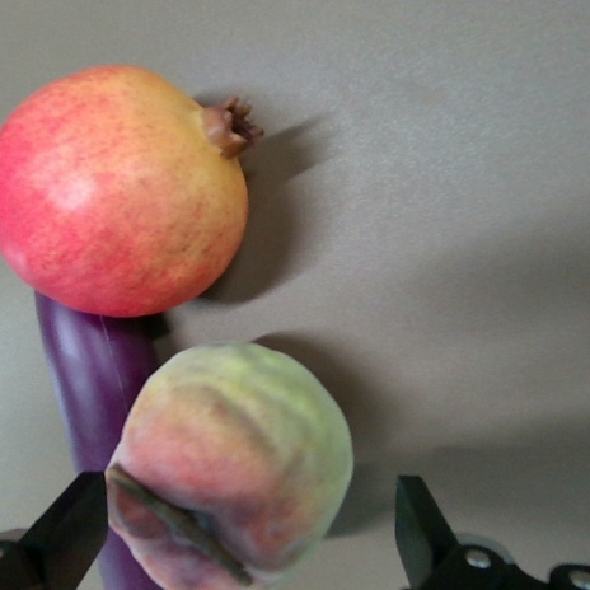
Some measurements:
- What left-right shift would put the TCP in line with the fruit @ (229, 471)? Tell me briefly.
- Roughly 5 mm left.
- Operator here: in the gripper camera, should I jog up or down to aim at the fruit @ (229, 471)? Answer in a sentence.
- It has to go up to point at the fruit @ (229, 471).
